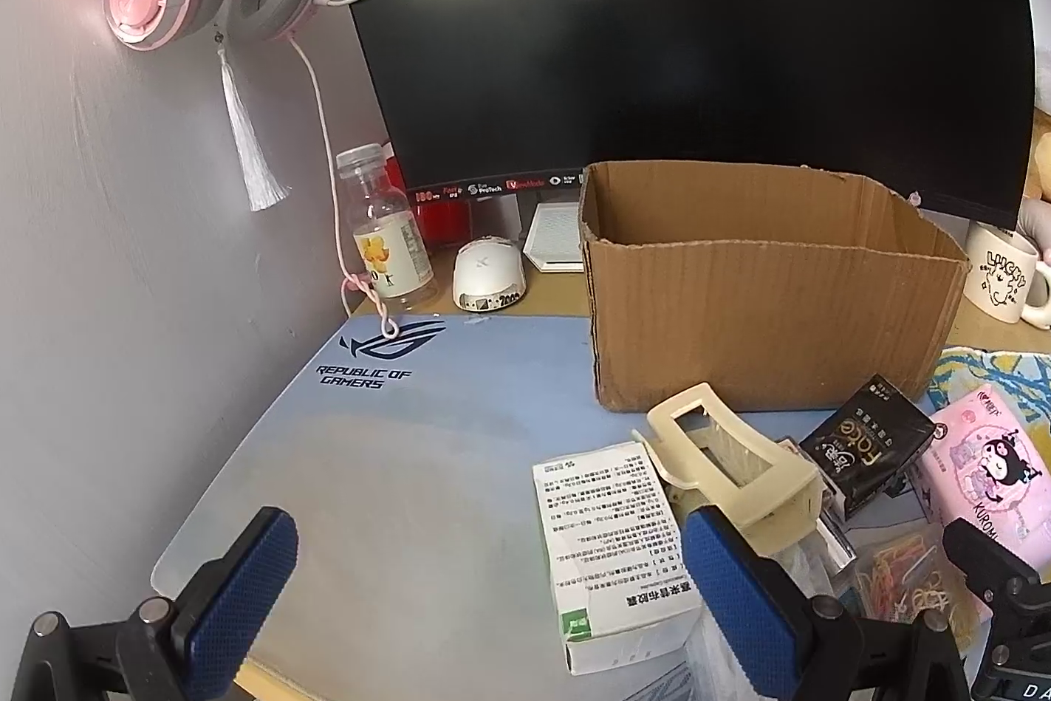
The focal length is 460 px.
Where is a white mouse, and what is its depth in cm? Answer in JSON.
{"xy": [490, 277], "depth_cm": 37.0}
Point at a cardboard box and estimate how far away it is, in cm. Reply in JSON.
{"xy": [764, 284], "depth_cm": 17.4}
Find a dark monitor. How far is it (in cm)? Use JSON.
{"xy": [552, 34], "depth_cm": 24.2}
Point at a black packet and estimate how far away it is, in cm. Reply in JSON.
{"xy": [880, 431], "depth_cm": 15.6}
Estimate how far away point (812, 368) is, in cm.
19.6
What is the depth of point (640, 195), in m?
0.304
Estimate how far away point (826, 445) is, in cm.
17.6
